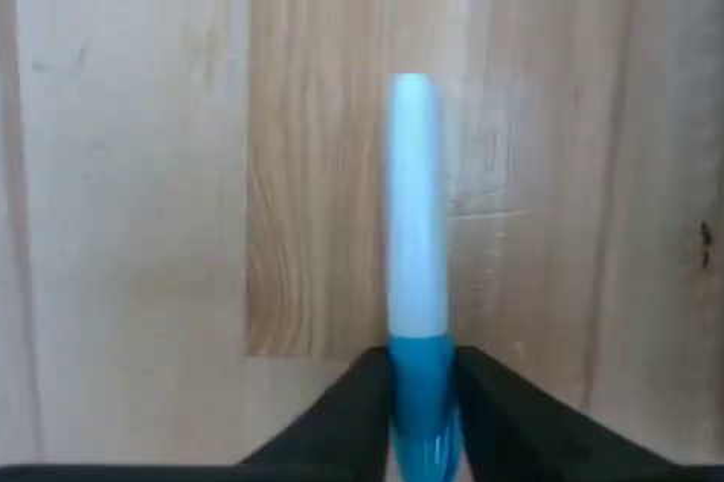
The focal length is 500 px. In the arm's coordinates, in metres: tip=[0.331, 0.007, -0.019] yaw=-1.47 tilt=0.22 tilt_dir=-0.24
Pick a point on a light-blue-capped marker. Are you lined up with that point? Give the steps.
Light-blue-capped marker: pixel (419, 343)
Spot straight below the gripper: (422, 360)
Offset right in the picture ≈ -0.003 m
Offset up in the picture ≈ 0.008 m
Picture right, in the arm's axes = (cos(yaw), sin(yaw)) = (cos(-1.47), sin(-1.47)) = (0.101, -0.995)
Picture up, in the arm's axes = (-sin(yaw), cos(yaw)) = (0.995, 0.101)
Move = offset right · picture right + offset up · picture up = -0.003 · (0.101, -0.995) + 0.008 · (0.995, 0.101) = (0.008, 0.004) m
Target = tip + move = (0.331, 0.007) + (0.008, 0.004) = (0.339, 0.011) m
Length of the move = √(0.008² + 0.004²) = 0.009 m
Lined up (within 0.02 m)? 0.009 < 0.02, so yes
